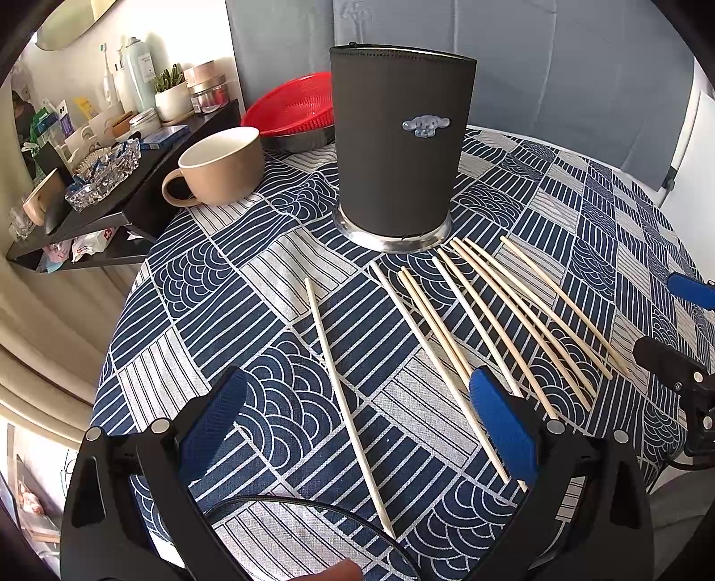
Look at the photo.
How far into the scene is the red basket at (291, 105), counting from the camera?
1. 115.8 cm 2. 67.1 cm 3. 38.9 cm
3
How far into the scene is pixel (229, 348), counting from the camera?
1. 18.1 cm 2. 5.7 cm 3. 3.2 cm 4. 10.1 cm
1
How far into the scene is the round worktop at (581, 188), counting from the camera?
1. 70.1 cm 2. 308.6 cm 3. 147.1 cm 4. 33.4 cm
4
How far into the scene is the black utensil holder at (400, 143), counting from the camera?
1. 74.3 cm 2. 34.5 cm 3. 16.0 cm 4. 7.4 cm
3
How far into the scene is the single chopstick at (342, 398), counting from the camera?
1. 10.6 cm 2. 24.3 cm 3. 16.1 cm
3
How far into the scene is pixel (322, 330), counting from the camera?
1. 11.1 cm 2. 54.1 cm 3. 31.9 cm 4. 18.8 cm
4
